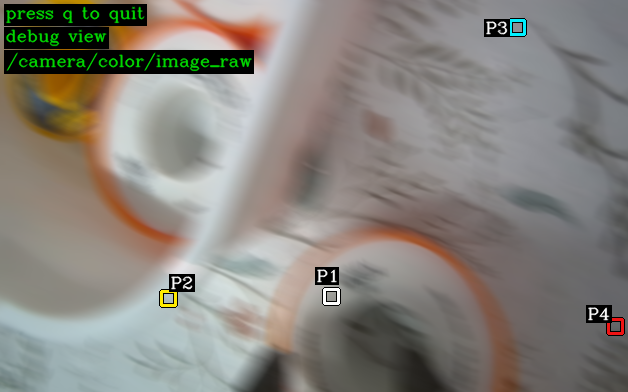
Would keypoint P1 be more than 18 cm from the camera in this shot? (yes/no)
no
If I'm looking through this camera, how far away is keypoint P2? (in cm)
6.9 cm
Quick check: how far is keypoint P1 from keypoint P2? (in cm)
4.7 cm
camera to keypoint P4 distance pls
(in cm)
9.7 cm
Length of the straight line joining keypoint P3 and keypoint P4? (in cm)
10.1 cm
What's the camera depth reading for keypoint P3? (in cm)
10.4 cm
